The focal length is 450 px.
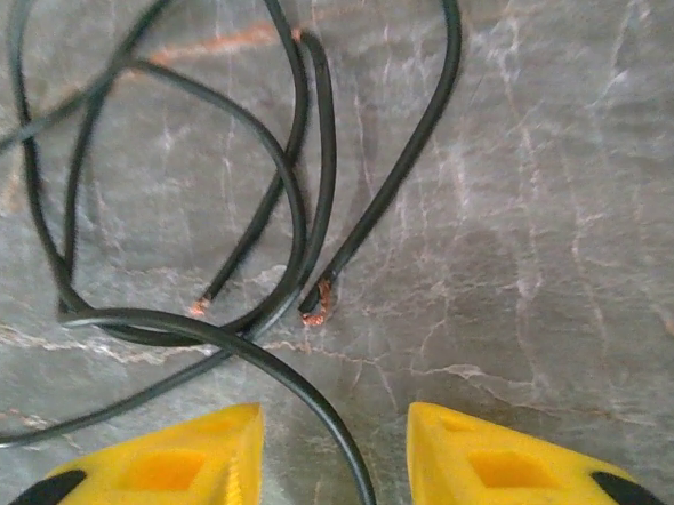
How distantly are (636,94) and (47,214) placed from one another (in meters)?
0.159

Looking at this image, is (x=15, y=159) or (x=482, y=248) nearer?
(x=482, y=248)

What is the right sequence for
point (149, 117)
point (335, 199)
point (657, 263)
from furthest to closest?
point (149, 117) → point (335, 199) → point (657, 263)

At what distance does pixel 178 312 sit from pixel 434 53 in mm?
90

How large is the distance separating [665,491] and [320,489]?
0.067m

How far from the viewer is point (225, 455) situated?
0.225 ft

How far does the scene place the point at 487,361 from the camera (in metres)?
0.092

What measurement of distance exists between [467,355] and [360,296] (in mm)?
26

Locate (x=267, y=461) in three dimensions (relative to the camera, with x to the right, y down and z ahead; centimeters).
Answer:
(-1.6, 4.9, 10.5)

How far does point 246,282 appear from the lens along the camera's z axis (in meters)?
0.112

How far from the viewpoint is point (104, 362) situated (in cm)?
12.4

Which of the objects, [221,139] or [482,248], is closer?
[482,248]

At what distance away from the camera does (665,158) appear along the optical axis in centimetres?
8.6

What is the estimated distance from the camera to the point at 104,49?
0.450ft

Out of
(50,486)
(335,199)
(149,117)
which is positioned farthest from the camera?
(149,117)

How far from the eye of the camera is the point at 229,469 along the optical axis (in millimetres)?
67

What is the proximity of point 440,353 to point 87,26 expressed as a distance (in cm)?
14.5

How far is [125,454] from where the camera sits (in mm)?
68

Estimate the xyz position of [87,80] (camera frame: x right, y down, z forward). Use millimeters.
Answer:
(-78, -54, 138)

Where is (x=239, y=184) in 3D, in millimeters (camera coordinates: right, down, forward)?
(-25, -18, 116)

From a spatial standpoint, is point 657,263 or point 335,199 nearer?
point 657,263

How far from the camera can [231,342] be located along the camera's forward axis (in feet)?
0.311

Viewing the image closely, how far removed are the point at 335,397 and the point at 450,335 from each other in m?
0.030
